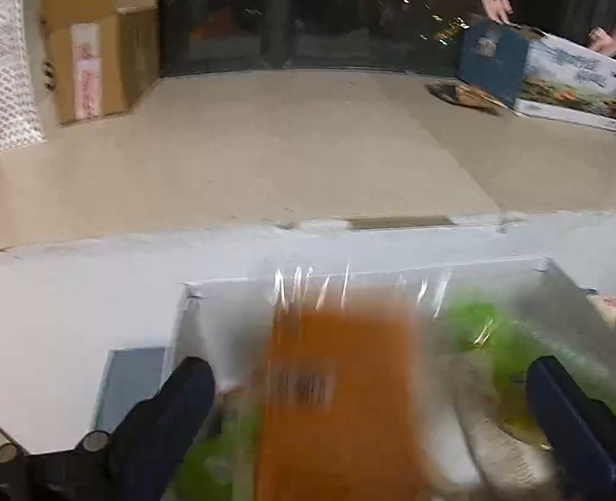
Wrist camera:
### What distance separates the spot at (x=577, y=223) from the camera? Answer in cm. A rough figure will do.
31

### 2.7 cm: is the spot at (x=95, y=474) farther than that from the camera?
Yes

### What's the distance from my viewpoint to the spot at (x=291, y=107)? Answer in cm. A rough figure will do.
50

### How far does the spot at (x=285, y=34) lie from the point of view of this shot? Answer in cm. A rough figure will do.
67

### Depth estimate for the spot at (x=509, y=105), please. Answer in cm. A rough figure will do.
56

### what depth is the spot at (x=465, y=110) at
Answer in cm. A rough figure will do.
53

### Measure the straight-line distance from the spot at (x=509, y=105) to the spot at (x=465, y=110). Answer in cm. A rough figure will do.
11

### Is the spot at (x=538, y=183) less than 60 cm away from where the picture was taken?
Yes

